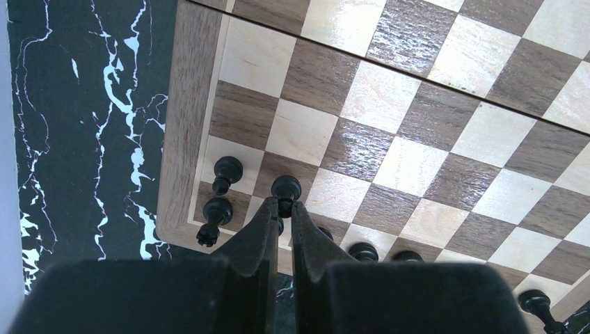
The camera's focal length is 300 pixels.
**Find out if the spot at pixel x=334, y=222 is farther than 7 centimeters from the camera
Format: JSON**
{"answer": true}

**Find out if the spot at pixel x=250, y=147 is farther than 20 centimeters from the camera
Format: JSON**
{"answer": false}

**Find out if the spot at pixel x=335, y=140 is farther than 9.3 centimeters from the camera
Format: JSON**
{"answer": true}

